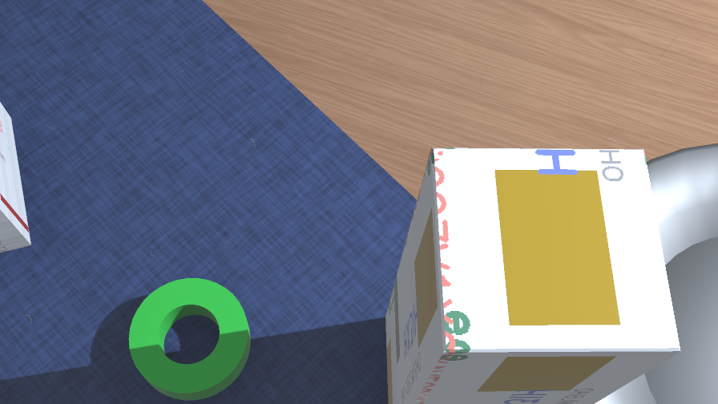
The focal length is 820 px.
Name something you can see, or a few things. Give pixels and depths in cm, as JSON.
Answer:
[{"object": "box", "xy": [529, 280], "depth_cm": 25.6}]

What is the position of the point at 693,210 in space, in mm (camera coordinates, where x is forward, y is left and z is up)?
(482, -197, -5)

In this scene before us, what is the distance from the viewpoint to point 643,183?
273 millimetres

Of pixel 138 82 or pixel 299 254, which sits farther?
pixel 138 82

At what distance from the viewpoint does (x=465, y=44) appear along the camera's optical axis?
1.757 ft

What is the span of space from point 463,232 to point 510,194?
0.85 inches

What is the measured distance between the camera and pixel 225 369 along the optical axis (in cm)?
42.1

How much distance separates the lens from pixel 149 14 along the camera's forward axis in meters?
0.533

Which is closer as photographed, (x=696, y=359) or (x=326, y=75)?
(x=696, y=359)

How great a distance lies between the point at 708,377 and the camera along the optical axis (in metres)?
0.447

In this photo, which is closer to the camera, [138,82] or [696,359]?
[696,359]

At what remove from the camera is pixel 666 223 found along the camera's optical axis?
47.8 cm

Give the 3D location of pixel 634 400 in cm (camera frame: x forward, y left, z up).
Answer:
(43.6, -14.7, -10.6)

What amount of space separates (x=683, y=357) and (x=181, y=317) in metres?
0.277

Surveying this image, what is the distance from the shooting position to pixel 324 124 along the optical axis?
1.659 ft

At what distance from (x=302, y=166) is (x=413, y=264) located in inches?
7.28

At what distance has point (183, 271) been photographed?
0.462 metres

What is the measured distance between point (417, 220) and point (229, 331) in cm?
16.0
